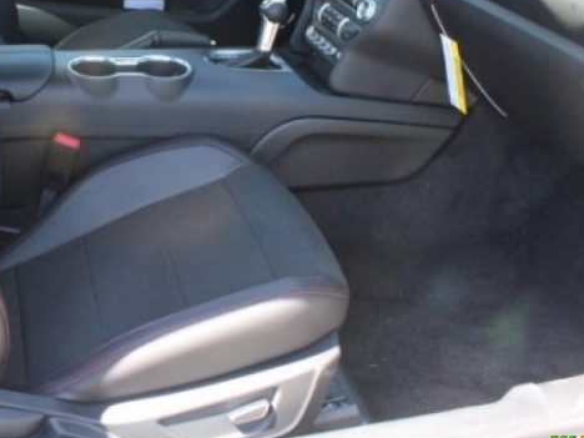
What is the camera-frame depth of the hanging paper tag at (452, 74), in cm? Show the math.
Edge pixels: (449, 36), (459, 113)
Real size across the line of sight ≈ 15.5 cm
Size in the image = sqrt((459 - 449)^2 + (113 - 36)^2) = 78 px
Focal length ≈ 960 px
Depth = focal length * real size / size in the image = 960 * 15.5 / 78 = 190.8 cm
